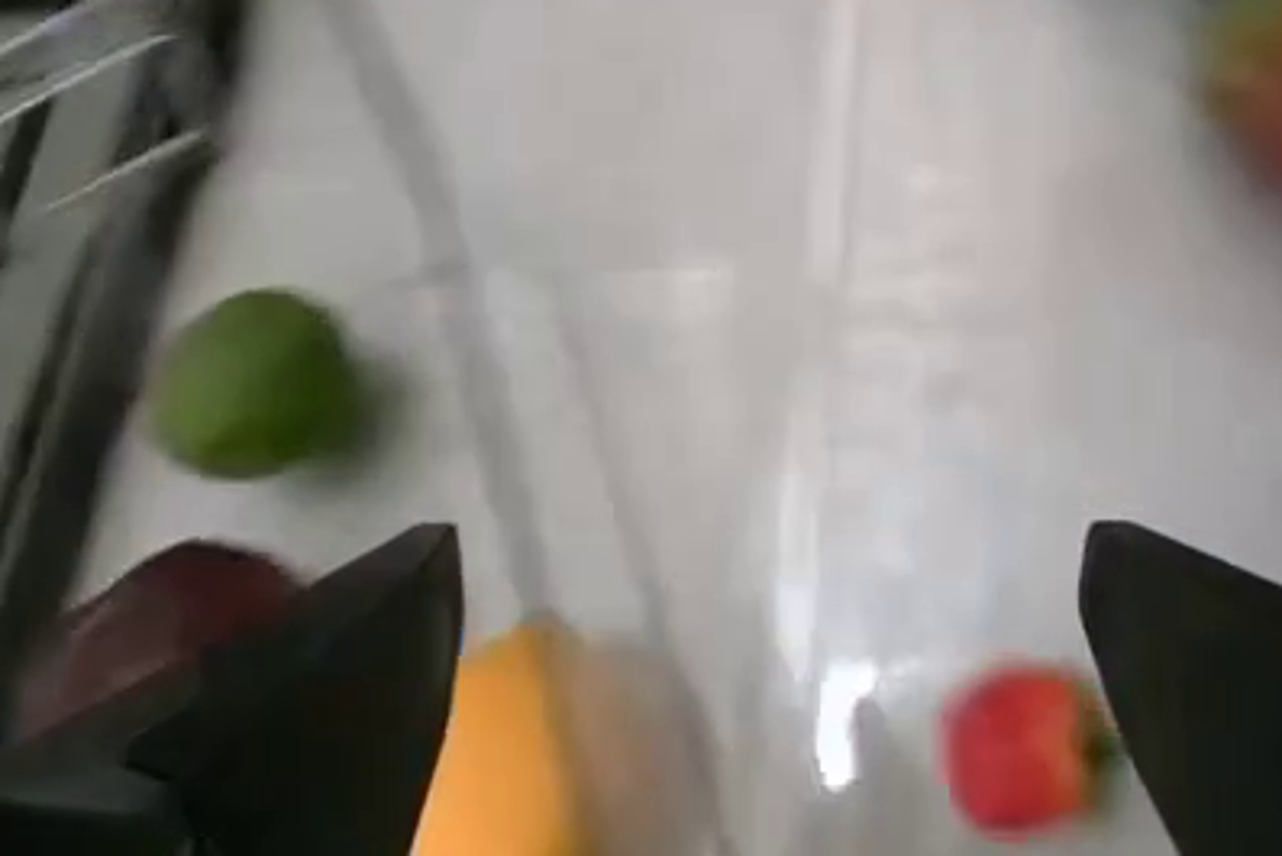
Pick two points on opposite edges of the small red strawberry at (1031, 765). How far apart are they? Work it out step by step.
Physical size ≈ 3.0 cm
Endpoints: (1006, 663), (1048, 832)
Size in the image = √((1048 - 1006)² + (832 - 663)²) = 174 px
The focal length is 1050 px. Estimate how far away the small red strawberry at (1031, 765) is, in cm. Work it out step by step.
Depth = focal length × physical size / size in the image = 1050 × 3.0 / 174 = 18.1 cm
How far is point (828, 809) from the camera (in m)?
0.220
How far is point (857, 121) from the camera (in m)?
0.268
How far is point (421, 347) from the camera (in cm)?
29.0
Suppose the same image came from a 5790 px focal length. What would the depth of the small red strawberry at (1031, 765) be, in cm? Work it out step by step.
Depth = focal length × physical size / size in the image = 5790 × 3.0 / 174 = 99.8 cm
